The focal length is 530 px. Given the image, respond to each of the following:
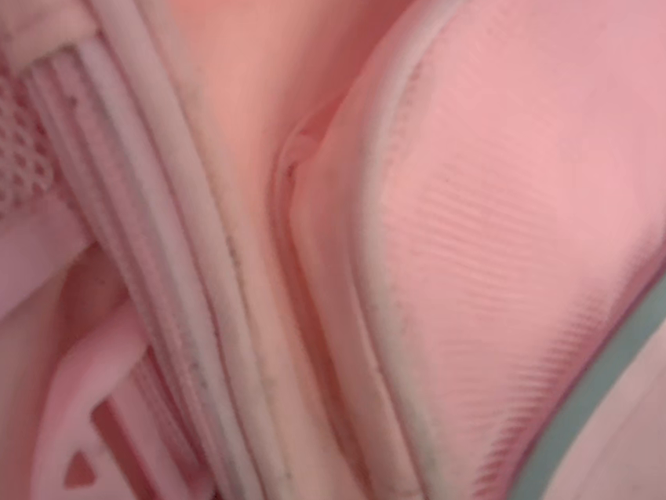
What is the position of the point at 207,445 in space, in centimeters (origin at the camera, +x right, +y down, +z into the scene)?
(-1.8, 2.7, 7.5)

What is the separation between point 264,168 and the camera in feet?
0.255

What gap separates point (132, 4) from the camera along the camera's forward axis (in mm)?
51

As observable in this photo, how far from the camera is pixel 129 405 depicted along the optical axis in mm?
68

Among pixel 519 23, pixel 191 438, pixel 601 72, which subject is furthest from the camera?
pixel 601 72

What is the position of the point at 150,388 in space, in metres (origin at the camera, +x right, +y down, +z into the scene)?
(-0.026, 0.019, 0.071)

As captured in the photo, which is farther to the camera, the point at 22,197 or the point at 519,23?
the point at 519,23

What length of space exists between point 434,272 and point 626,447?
78 millimetres

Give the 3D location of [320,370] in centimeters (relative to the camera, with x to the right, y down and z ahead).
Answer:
(-0.3, 1.8, 8.7)

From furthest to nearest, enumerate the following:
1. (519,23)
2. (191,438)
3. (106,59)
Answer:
(519,23)
(191,438)
(106,59)

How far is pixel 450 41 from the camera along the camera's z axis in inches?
3.45

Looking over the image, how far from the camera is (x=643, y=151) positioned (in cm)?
15.1

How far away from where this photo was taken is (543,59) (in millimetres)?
113

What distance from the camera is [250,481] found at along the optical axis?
0.259 ft

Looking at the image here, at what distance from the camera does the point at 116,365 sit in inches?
2.56

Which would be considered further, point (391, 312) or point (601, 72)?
point (601, 72)

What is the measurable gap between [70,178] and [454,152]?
2.38 inches

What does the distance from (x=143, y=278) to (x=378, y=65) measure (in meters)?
0.044

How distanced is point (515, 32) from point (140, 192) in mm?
75

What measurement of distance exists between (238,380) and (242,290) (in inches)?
0.47

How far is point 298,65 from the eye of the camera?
0.079 m

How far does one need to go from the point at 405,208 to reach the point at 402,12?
0.104 ft
